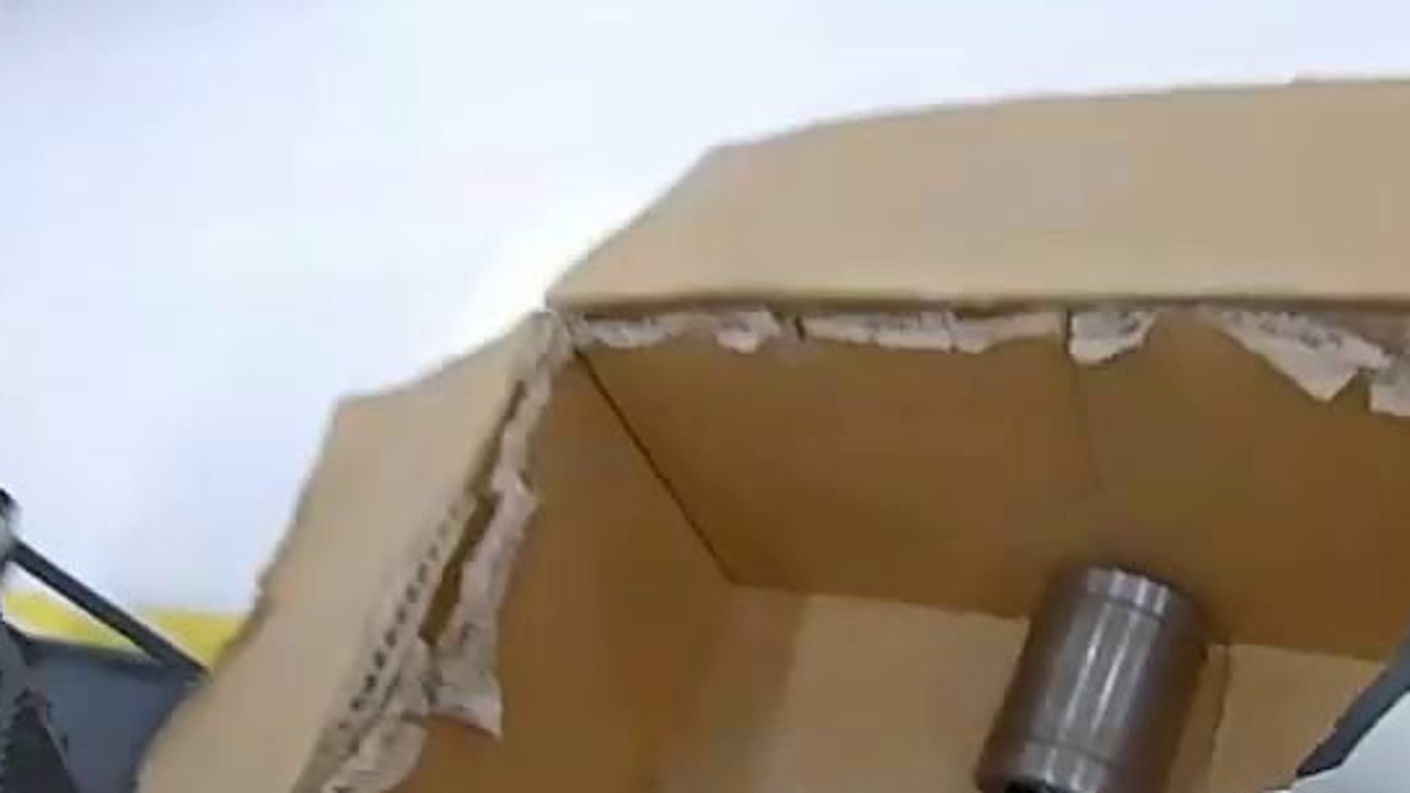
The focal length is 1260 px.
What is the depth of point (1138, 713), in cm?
35.5
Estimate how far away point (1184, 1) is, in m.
1.560
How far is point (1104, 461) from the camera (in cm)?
33.9
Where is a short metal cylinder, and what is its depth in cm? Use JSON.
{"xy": [1088, 687], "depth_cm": 35.9}
